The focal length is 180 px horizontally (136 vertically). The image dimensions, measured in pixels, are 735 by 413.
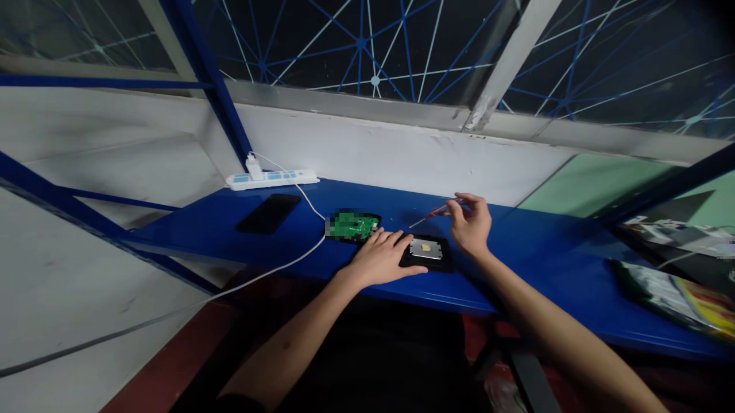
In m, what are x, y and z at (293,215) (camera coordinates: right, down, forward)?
(-0.194, 0.036, 0.426)

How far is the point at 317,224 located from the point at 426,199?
33.7cm

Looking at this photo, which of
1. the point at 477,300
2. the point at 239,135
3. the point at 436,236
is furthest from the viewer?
the point at 239,135

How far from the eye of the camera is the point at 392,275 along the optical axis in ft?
0.963

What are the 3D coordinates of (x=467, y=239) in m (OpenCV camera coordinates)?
(0.154, 0.078, 0.302)

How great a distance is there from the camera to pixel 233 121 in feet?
1.630

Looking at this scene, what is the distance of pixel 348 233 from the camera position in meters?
0.387

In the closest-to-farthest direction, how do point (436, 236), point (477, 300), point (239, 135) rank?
point (477, 300) < point (436, 236) < point (239, 135)

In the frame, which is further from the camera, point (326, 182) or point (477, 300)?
point (326, 182)

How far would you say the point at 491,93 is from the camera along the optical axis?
1.402 feet

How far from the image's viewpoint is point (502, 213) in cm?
60.5

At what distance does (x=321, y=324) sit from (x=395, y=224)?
0.271 meters

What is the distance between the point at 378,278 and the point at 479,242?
0.603ft

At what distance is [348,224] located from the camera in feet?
1.362

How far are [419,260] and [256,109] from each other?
2.330 ft

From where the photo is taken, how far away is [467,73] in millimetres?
422

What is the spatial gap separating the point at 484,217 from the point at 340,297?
0.281 meters

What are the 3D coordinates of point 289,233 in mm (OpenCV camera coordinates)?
(-186, 85, 390)

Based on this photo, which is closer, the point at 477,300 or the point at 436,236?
the point at 477,300

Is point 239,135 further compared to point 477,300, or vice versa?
point 239,135

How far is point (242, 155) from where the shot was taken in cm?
55.9

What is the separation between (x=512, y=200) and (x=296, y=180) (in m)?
0.682

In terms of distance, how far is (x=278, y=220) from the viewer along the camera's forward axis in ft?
1.326
